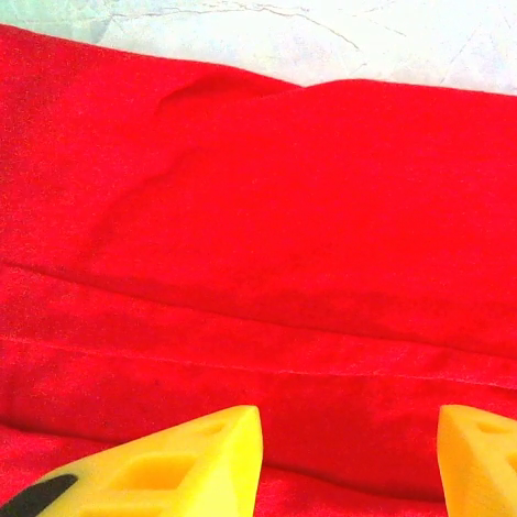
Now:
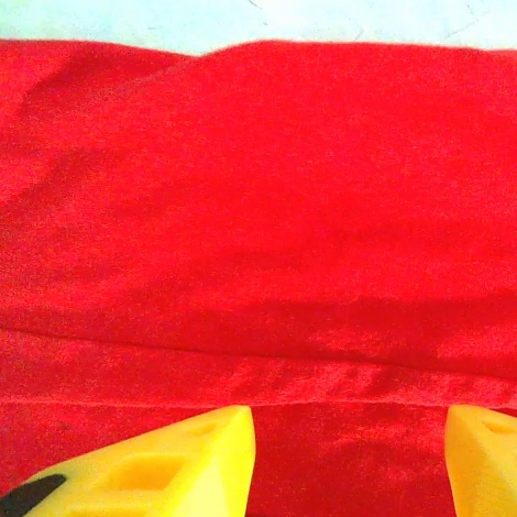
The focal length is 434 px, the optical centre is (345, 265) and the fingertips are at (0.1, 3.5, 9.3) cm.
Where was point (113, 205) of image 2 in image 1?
[215, 195]
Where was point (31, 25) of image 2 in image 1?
[173, 47]
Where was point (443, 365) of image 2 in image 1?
[478, 349]
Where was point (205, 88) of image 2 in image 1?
[307, 112]
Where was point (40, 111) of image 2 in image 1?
[170, 115]
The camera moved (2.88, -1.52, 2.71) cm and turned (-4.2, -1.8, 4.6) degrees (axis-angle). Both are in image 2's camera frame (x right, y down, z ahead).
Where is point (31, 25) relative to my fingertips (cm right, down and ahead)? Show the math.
In image 1: (173, 47)
Lens distortion: small
With the camera's turn undone = (173, 47) rotated by (4.2, 1.8, -4.6) degrees = (164, 23)
Parallax in x = 164 − 31 = 133 px
Pixels from centre = 164 − 345 = -181 px
Depth = (focal length × move right − pixels from centre × move ahead) / parallax = (434 × 2.88 − (-181) × 2.71) / 133 = (1249.92 − (-490.51)) / 133 = 1740.43 / 133 = 13.1 cm
Right of the camera = (x − centre x) × depth / focal length = (31 − 345) × 13.1 / 434 = -9.5 cm
Down from the camera = (y − centre y) × depth / focal length = (25 − 265) × 13.1 / 434 = -7.2 cm
Offset = (right, down, depth) − fingertips = (-9.5, -7.2, 13.1) − (0.1, 3.5, 9.3) = (-9.6, -10.7, 3.8) cm
Between the fingers? no
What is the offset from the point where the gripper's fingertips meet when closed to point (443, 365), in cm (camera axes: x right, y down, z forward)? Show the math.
In image 1: (478, 349)
Lens distortion: small
With the camera's turn undone = (478, 349) rotated by (4.2, 1.8, -4.6) degrees = (497, 306)
Parallax in y = 306 − 365 = -59 px
Pixels from centre = 306 − 265 = 41 px
Depth = (focal length × move down − pixels from centre × move ahead) / parallax = (434 × (-1.52) − 41 × 2.71) / (-59) = (-659.68 − 111.11) / (-59) = -770.79 / (-59) = 13.1 cm
Right of the camera = (x − centre x) × depth / focal length = (443 − 345) × 13.1 / 434 = 3.0 cm
Down from the camera = (y − centre y) × depth / focal length = (365 − 265) × 13.1 / 434 = 3.0 cm
Offset = (right, down, depth) − fingertips = (3.0, 3.0, 13.1) − (0.1, 3.5, 9.3) = (2.9, -0.5, 3.8) cm
Between the fingers? no
